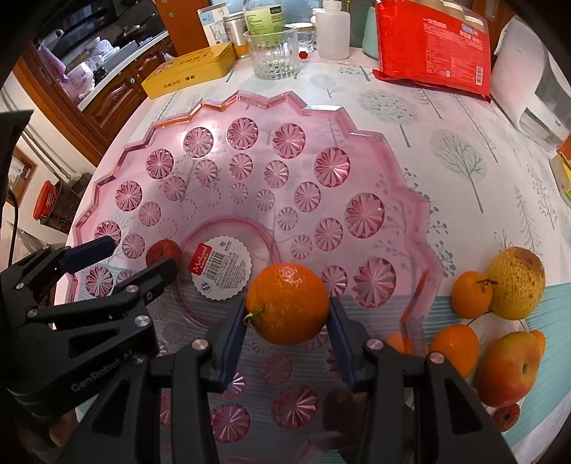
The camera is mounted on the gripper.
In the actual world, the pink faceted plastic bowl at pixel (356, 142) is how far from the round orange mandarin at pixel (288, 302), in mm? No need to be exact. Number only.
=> 109
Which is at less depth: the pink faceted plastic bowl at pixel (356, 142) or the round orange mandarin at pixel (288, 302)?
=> round orange mandarin
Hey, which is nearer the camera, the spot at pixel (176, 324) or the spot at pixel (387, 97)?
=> spot at pixel (176, 324)
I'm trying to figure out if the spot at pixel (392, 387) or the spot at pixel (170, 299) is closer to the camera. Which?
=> spot at pixel (392, 387)
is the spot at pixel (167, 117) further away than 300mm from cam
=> No.
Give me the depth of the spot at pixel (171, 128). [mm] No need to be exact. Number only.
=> 164
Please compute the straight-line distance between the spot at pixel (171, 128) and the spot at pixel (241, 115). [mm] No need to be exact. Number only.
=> 70
